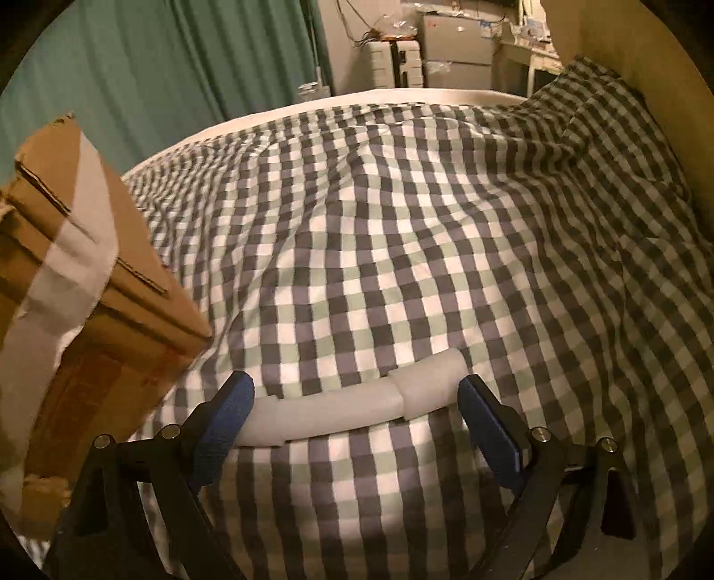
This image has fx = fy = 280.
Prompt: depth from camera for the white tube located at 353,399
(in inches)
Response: approx. 4.3 inches

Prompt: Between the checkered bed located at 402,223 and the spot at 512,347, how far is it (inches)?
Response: approx. 3.8 inches

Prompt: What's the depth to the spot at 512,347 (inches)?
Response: approx. 4.6 inches

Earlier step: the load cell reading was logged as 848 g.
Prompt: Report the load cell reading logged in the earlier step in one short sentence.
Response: The load cell reading was 848 g.

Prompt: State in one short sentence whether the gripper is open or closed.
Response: The gripper is open, with its two fingers spread wide apart.

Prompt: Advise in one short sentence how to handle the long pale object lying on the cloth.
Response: Grip it gently around its middle and lift it slowly so that it doesn't bend or slip.

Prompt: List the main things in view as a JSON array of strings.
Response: ["checkered cloth", "long pale object", "cardboard box", "green curtain", "suitcase", "grey cabinet or small fridge", "gripper fingers"]

